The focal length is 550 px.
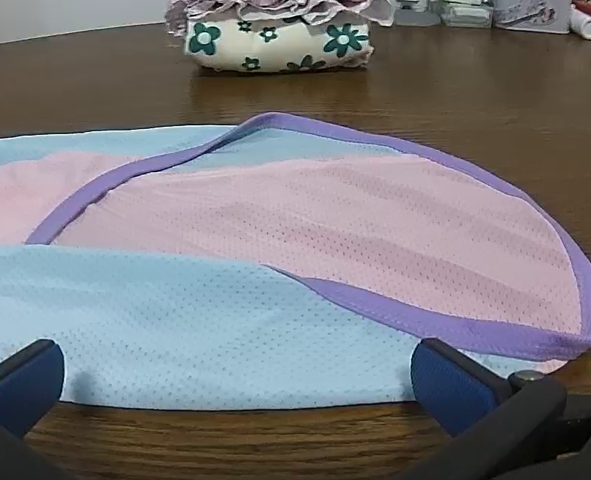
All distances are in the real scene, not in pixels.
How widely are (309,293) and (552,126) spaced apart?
207 millimetres

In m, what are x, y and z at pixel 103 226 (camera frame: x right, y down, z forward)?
(-0.075, -0.005, 0.205)

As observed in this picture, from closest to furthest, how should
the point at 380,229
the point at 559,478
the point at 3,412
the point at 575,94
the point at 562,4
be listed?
the point at 559,478 → the point at 3,412 → the point at 380,229 → the point at 575,94 → the point at 562,4

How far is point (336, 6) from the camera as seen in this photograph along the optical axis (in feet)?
1.125

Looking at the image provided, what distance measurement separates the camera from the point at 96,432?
0.461 ft

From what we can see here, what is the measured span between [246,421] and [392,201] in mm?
114

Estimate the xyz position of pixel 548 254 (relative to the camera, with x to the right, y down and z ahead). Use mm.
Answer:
(101, 7, 202)

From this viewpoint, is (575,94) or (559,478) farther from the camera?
(575,94)

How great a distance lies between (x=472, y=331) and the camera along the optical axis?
0.173 metres

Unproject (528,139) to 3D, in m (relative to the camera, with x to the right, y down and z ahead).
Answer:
(0.130, -0.054, 0.281)

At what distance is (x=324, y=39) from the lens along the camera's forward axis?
0.352 m

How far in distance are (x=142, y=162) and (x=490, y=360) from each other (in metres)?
0.166

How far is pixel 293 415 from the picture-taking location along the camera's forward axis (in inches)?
5.89

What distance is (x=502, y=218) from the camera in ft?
0.714

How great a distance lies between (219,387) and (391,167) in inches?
5.18

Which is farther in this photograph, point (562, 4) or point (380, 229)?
point (562, 4)

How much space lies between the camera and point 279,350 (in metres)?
0.163

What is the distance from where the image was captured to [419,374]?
12.2 cm

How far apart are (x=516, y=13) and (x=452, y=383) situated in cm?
51.1

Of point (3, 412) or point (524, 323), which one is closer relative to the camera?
point (3, 412)

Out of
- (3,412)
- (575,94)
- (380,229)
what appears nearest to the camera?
(3,412)

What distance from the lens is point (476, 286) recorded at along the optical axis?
18.8cm

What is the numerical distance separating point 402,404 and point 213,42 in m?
0.279
